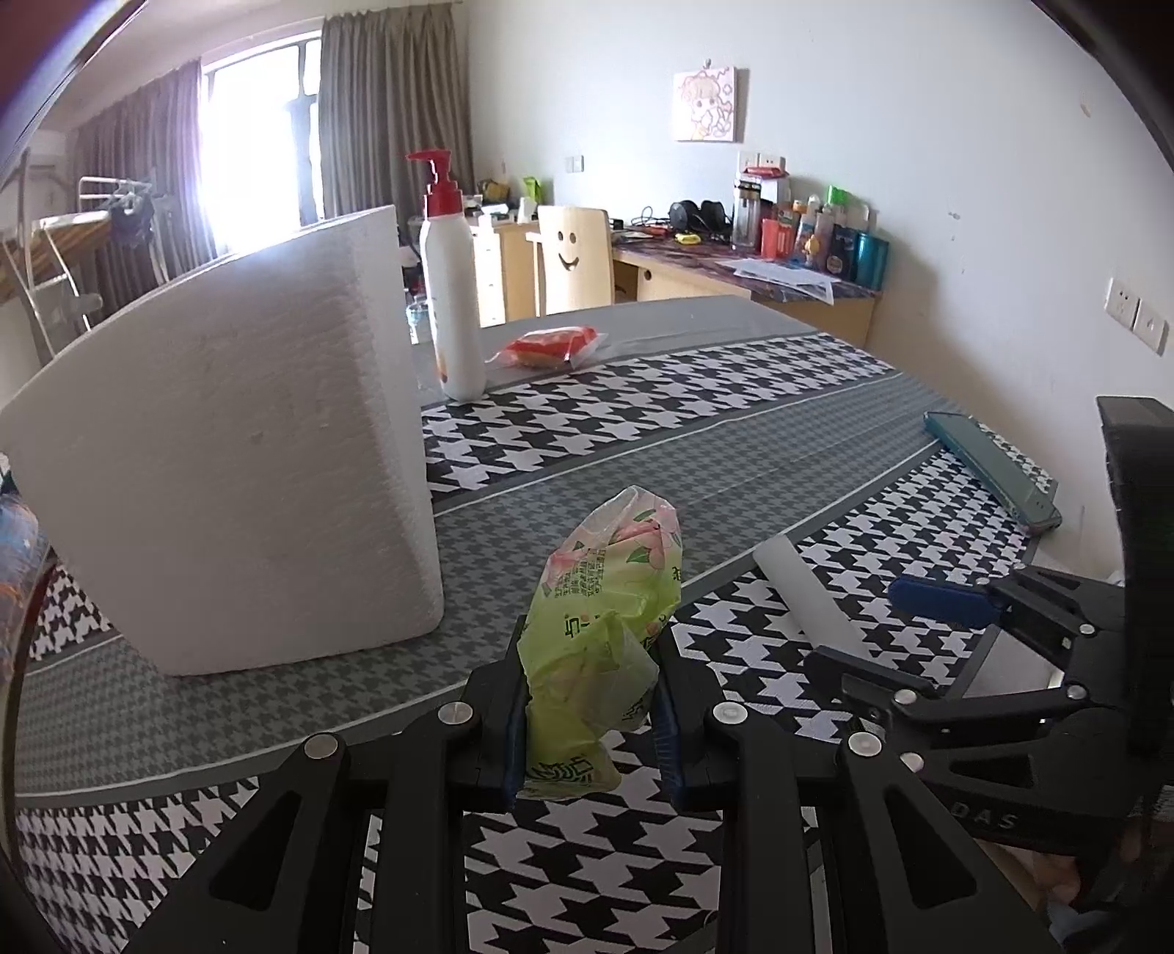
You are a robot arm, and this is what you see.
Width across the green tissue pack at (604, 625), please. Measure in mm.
29mm
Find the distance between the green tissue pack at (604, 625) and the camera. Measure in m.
0.088m
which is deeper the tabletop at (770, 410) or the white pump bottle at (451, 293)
the tabletop
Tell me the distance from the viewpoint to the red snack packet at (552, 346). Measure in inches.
14.5in
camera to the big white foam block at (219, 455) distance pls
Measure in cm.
9.8cm
